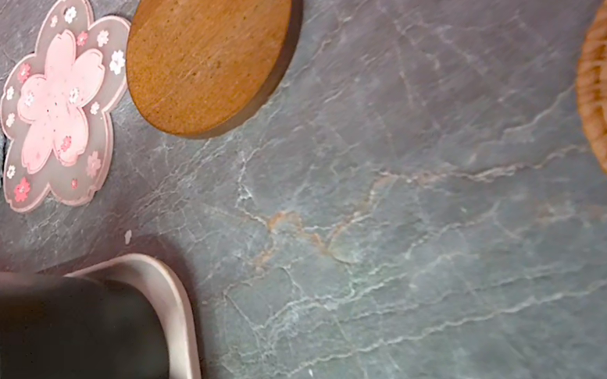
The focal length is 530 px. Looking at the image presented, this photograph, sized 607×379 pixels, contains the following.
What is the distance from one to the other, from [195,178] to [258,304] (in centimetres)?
6.8

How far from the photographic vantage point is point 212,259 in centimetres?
26.1

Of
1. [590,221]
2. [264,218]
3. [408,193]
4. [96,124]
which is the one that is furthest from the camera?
[96,124]

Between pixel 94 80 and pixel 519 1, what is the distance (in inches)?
9.05

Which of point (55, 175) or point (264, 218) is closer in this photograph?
point (264, 218)

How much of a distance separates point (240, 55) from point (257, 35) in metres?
0.012

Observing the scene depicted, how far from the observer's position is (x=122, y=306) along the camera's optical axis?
0.250m

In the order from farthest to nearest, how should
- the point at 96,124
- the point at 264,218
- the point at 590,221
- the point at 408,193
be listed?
the point at 96,124 > the point at 264,218 > the point at 408,193 > the point at 590,221

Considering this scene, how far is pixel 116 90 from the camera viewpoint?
12.09 inches

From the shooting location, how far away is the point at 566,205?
8.01 inches

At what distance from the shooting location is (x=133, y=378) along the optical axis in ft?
0.780

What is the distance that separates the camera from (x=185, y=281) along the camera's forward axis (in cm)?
26.7

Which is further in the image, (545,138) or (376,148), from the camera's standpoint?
(376,148)

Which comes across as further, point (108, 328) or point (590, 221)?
point (108, 328)

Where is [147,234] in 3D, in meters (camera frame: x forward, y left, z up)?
(0.284, 0.085, -0.024)

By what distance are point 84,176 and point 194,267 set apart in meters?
0.101

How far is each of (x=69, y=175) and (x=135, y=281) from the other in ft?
0.306

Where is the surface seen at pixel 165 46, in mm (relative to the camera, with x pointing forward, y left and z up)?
(283, 76, 75)

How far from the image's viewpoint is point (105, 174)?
0.303 m

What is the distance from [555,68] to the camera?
0.209 meters

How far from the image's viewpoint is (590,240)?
0.199 m

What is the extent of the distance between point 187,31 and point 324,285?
0.140 metres

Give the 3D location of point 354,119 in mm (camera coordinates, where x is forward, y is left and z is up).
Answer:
(238, -18, 28)
